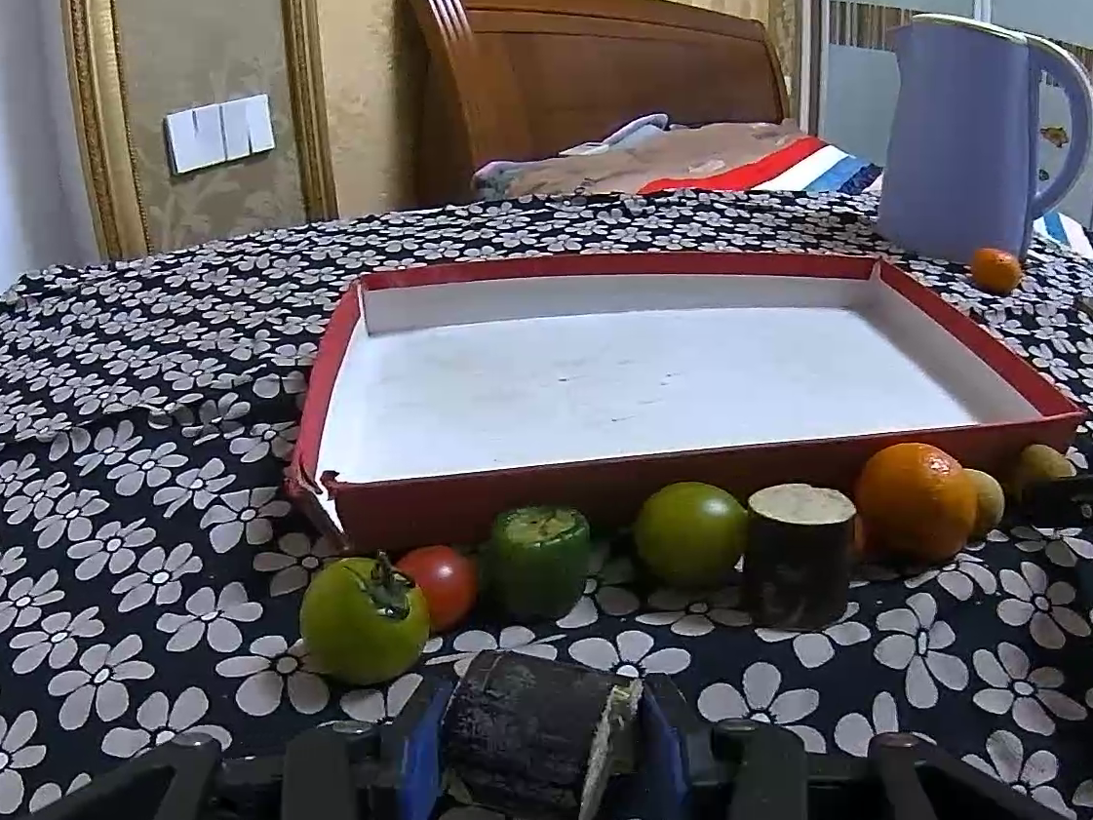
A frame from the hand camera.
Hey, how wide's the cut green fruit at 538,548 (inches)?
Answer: ~1.2 in.
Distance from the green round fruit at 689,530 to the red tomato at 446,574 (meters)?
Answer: ~0.073 m.
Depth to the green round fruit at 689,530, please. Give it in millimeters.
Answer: ~215 mm.
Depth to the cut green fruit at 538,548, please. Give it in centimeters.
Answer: ~21.3 cm.
